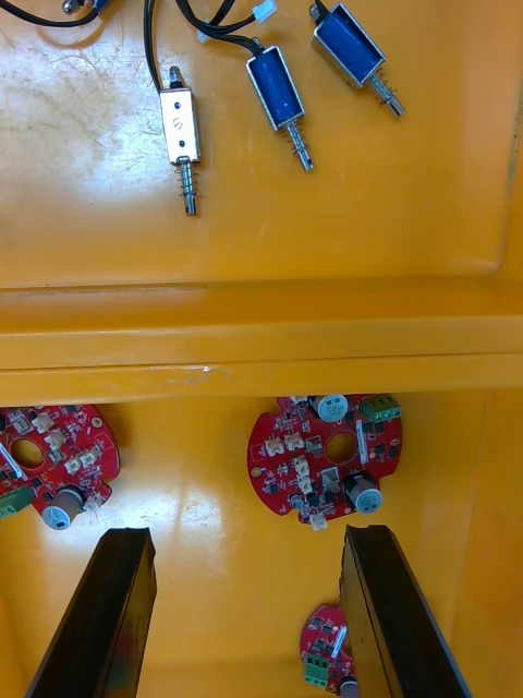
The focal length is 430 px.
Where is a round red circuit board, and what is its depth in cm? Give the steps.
Position in the image: (326, 459)
Edge pixels: (247, 464), (399, 461)
Apparent size = √((399 - 247)² + (464 - 461)²) = 152 px
Physical size ≈ 9.0 cm
Distance from the camera = focal length · physical size / apparent size = 430 · 9.0 / 152 = 25.5 cm
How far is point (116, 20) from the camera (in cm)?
18.4
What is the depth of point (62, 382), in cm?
16.4
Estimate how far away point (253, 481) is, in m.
0.236
